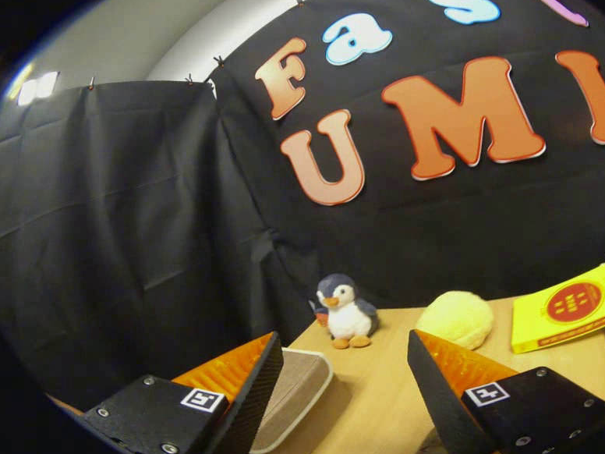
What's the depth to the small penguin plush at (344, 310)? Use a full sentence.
Looking through the camera, the small penguin plush at (344, 310) is about 61.9 centimetres away.

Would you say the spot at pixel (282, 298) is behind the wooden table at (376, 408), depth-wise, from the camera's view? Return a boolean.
True

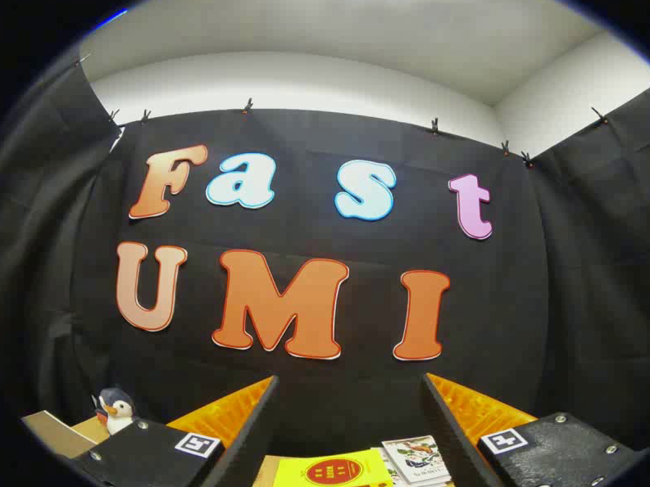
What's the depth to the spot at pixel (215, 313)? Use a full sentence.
Looking through the camera, the spot at pixel (215, 313) is about 71.5 centimetres away.

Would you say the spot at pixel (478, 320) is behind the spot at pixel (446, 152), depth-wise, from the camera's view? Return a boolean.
False

